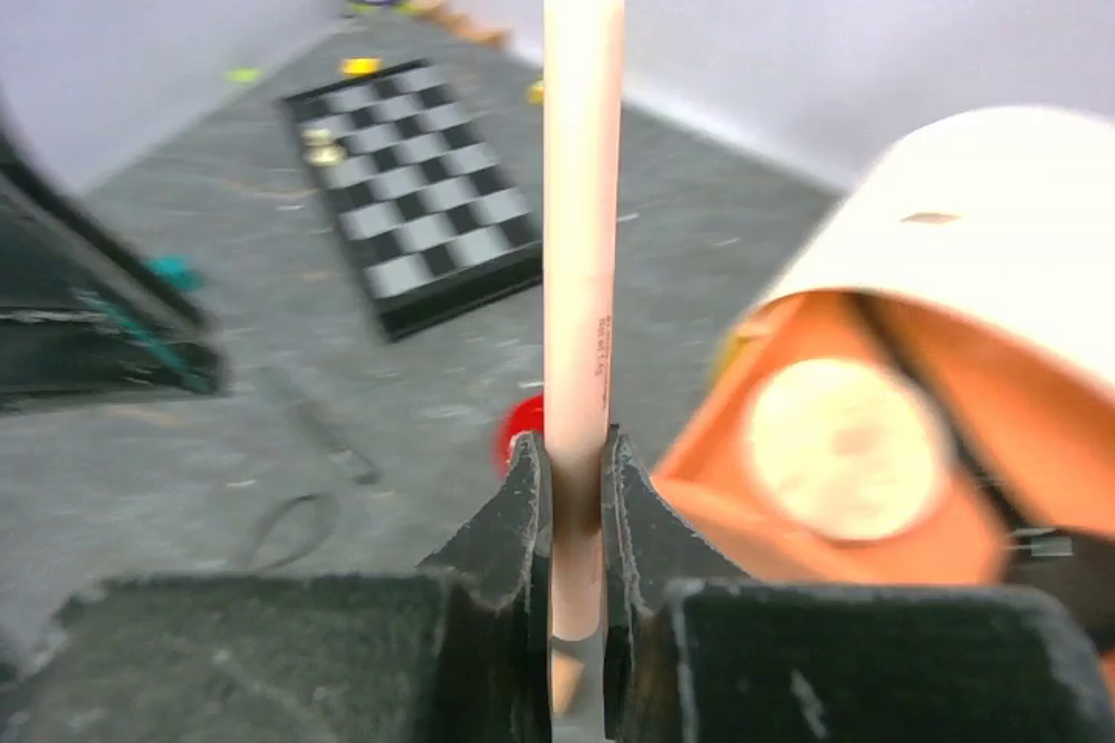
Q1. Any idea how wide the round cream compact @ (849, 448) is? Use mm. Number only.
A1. 90

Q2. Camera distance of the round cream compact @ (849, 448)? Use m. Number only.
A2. 0.298

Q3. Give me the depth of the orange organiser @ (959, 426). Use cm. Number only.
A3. 30.5

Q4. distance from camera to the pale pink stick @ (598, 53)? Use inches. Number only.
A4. 3.9

